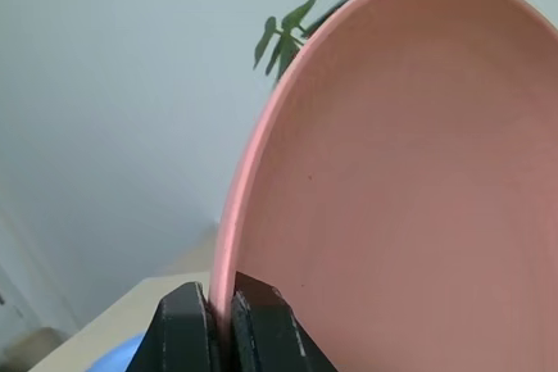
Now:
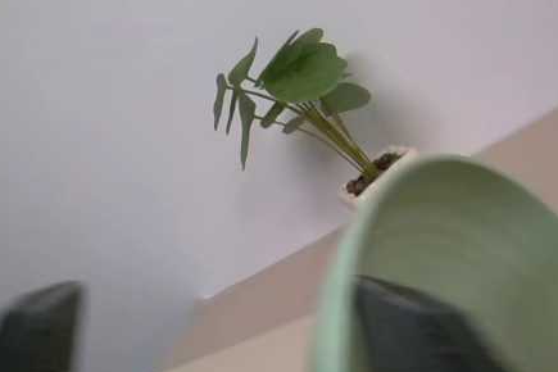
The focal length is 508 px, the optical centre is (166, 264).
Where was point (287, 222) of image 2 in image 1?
hidden
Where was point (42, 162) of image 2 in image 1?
[97, 55]
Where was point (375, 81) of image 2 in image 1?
hidden
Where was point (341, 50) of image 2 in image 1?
hidden
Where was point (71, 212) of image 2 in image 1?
[113, 110]
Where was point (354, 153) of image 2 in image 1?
hidden
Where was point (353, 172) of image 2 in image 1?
hidden
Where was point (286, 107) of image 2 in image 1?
hidden
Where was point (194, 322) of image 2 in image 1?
[197, 242]
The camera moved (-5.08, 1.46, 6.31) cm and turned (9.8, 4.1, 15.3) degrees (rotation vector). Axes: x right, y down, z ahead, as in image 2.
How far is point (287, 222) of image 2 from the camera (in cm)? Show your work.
In image 1: hidden, so can't triangulate
Depth: about 76.7 cm
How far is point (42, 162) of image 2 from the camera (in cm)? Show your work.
In image 1: (97, 55)
Lens distortion: small
Without the rotation = (97, 55) rotated by (-9.8, -4.1, -15.3) degrees = (24, 176)
Shift in x = 24 - 42 = -18 px
Pixels from centre = 24 - 166 = -142 px
Depth = (focal length * move right - pixels from centre * move ahead) / shift = (508 * (-5.08) - (-142) * 6.31) / (-18) = (-2580.64 - (-896.02)) / (-18) = -1684.62 / (-18) = 93.6 cm
